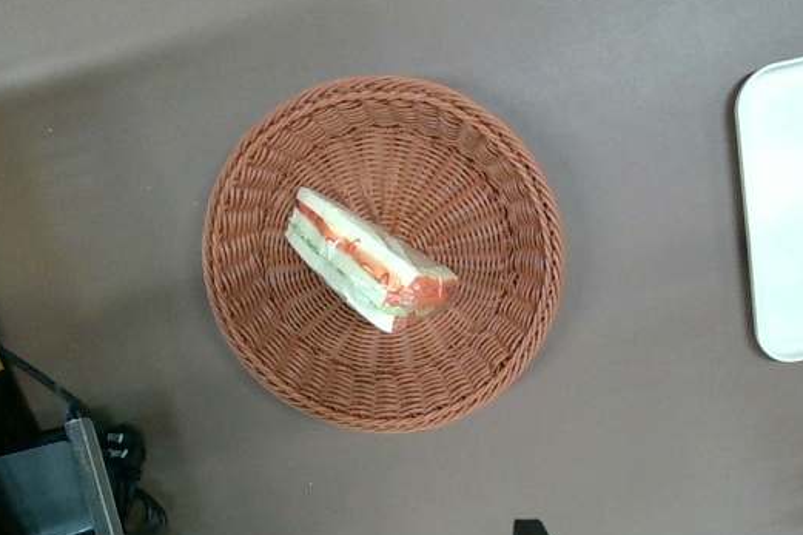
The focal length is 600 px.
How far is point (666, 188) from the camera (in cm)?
52.3
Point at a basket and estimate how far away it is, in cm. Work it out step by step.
Position in the image: (469, 361)
Edges: (202, 253), (563, 253)
Span in the image = 563 - 202 = 361 px
True span ≈ 28.9 cm
Depth = focal length * true span / span in the image = 600 * 28.9 / 361 = 48.0 cm
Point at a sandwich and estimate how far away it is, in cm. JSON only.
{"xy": [367, 261], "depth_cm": 42.9}
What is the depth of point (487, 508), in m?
0.598
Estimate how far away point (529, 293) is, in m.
0.506
